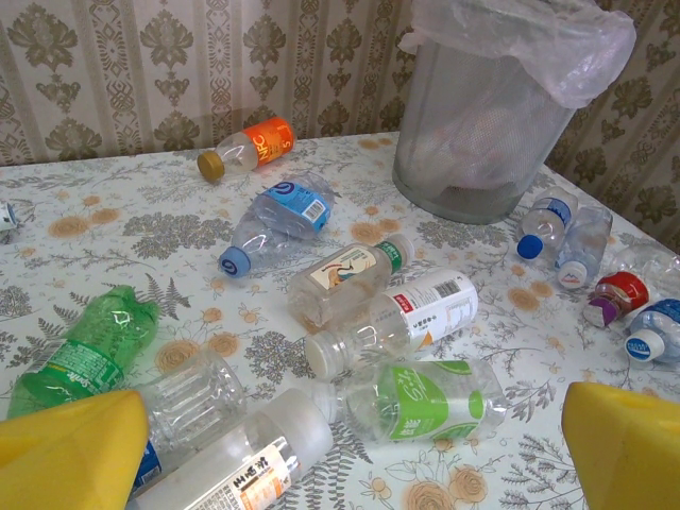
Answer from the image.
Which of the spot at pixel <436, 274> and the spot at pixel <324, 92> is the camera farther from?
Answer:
the spot at pixel <324, 92>
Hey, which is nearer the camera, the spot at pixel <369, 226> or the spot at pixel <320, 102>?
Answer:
the spot at pixel <369, 226>
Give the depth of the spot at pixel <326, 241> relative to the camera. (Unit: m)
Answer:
around 0.545 m
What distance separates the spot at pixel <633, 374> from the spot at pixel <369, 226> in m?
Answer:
around 0.360 m
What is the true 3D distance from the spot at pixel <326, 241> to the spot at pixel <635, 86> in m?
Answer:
around 0.634 m
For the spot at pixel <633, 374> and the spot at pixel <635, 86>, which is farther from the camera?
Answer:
the spot at pixel <635, 86>
